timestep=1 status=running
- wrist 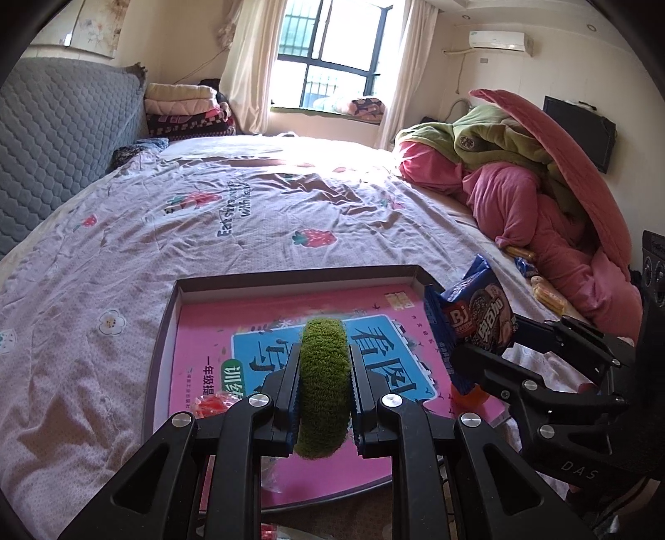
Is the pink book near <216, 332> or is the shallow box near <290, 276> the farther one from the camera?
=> the shallow box
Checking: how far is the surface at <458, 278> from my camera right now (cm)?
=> 37.1 centimeters
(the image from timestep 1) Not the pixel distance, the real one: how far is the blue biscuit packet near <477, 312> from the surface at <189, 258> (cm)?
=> 33.6 centimeters
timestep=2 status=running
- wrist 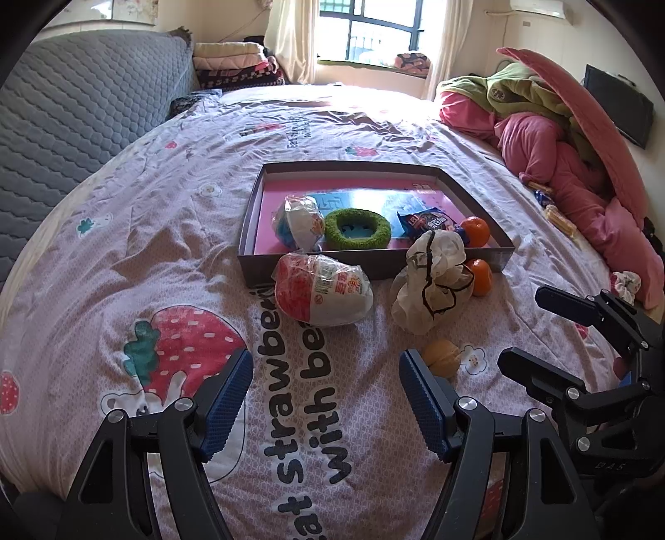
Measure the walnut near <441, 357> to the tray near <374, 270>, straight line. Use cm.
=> 10.2 centimeters
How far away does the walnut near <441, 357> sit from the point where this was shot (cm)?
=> 17.4 centimeters
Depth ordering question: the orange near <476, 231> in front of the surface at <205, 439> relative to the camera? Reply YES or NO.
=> NO
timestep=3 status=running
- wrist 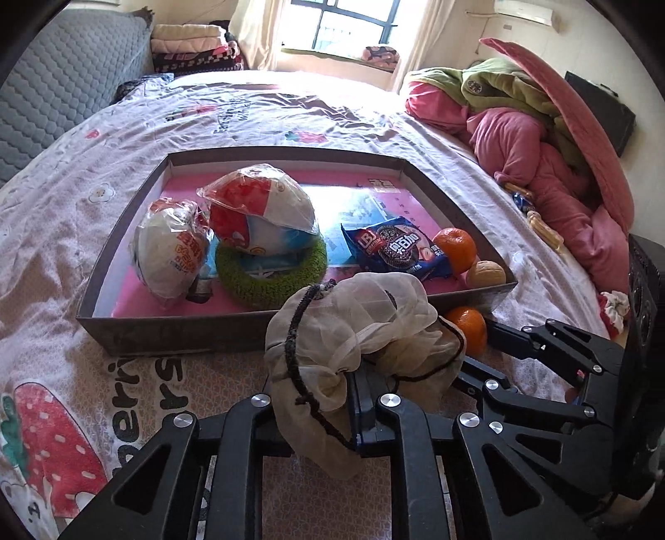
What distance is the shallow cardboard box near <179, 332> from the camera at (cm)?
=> 10.9 centimeters
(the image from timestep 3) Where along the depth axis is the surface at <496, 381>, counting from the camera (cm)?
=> 10.6 centimeters
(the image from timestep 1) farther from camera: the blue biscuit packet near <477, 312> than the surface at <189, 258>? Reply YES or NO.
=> NO
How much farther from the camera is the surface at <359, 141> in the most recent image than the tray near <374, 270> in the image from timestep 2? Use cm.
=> 17.6 centimeters
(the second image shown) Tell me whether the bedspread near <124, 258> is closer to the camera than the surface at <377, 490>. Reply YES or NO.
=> NO
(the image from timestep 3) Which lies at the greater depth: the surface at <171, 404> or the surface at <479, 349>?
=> the surface at <479, 349>
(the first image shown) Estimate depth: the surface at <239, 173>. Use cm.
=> 62.4 centimeters
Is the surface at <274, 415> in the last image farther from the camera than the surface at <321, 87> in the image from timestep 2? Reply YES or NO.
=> NO
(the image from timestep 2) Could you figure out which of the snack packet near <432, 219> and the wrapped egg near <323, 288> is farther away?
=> the snack packet
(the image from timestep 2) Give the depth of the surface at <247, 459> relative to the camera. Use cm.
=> 13.2 centimeters
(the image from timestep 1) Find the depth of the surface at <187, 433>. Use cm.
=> 5.8 centimeters
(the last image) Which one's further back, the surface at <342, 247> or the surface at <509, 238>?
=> the surface at <509, 238>
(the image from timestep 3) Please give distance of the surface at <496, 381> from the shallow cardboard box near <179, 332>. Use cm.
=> 16.3 centimeters
